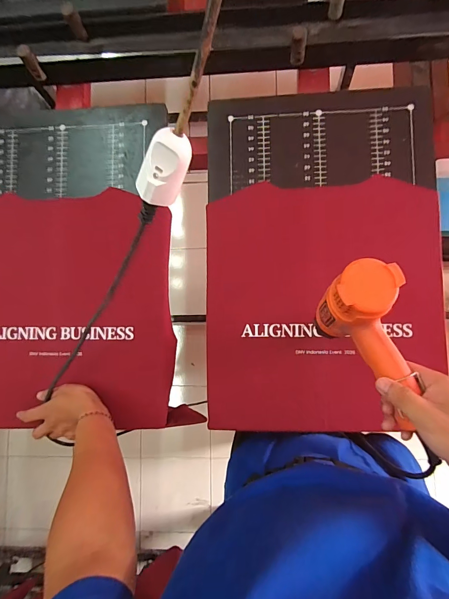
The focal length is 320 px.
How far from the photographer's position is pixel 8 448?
5.278 ft

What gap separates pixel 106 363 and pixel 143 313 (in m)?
0.12

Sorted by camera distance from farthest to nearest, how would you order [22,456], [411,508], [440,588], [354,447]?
1. [22,456]
2. [354,447]
3. [411,508]
4. [440,588]

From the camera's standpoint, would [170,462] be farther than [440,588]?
Yes

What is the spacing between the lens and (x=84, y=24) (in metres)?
0.68

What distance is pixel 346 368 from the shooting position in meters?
0.52

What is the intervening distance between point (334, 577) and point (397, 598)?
0.159ft

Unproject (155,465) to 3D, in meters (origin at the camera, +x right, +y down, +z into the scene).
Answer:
(-0.307, 0.778, 1.458)

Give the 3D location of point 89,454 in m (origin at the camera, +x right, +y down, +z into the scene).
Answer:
(-0.183, 0.217, 0.443)

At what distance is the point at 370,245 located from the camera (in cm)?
55.8

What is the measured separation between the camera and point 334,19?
618mm

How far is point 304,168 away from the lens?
59.8cm

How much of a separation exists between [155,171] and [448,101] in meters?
0.73

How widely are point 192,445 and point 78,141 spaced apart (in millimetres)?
1249

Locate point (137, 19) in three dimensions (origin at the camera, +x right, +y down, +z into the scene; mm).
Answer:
(-164, -541, 694)

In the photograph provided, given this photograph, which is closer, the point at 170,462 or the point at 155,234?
the point at 155,234

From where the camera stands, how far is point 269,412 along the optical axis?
0.56 m

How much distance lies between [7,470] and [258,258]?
70.51 inches

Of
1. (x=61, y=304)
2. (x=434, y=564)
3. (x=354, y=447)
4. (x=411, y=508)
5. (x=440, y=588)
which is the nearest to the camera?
(x=440, y=588)

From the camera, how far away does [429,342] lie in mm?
517

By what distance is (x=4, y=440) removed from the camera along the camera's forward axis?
63.29 inches

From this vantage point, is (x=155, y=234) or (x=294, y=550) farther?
(x=155, y=234)

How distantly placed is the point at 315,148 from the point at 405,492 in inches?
21.79
